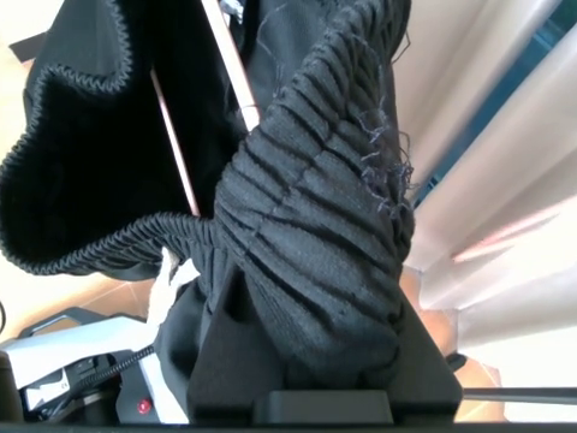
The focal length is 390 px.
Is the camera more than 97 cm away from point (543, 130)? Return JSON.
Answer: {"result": false}
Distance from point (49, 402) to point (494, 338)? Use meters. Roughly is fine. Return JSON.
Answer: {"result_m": 1.12}
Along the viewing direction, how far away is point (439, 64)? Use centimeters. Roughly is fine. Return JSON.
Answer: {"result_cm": 75}
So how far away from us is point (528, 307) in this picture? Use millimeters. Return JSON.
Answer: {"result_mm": 900}
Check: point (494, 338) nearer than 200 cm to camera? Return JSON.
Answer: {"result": true}
